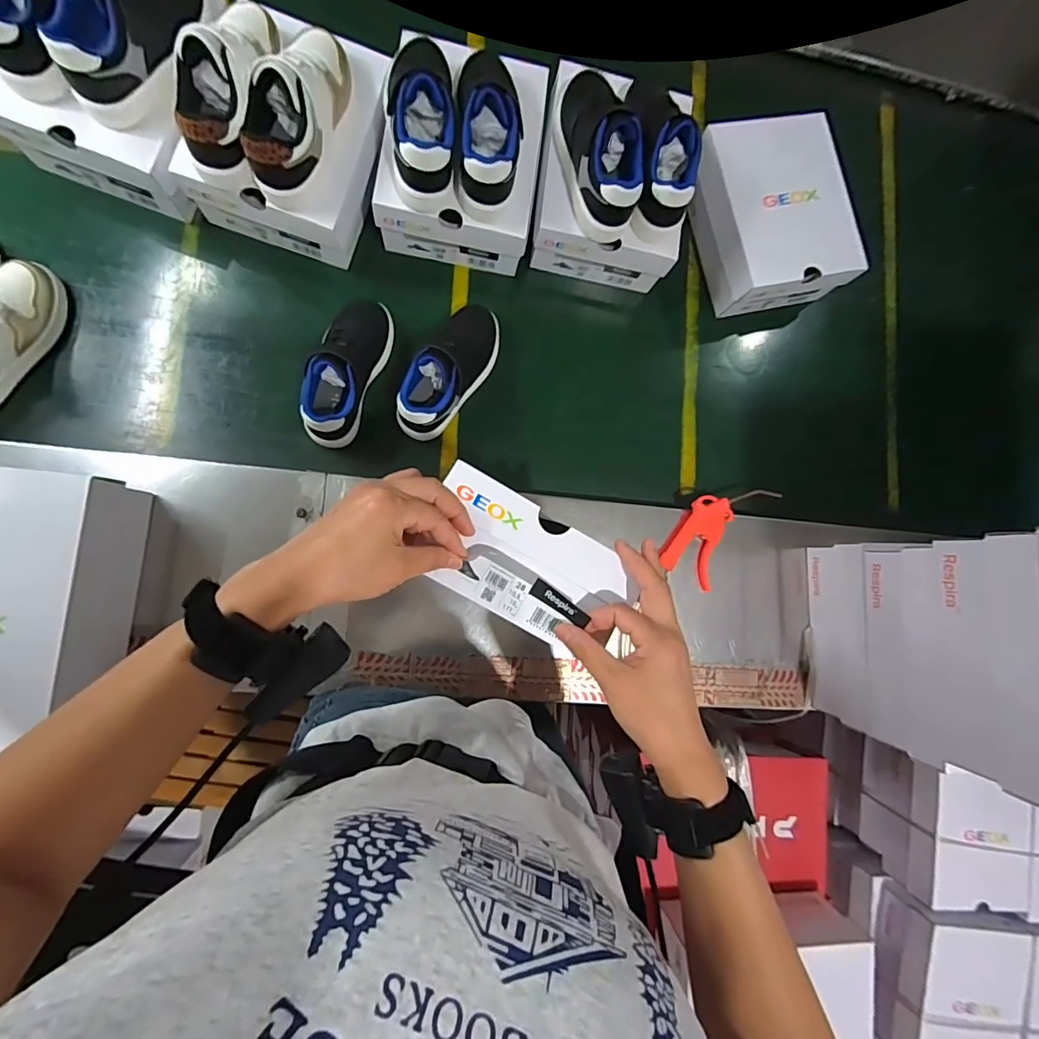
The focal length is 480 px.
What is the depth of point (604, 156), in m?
0.54
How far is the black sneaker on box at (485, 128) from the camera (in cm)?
55.0
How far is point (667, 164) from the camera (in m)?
0.55
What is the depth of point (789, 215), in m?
0.65
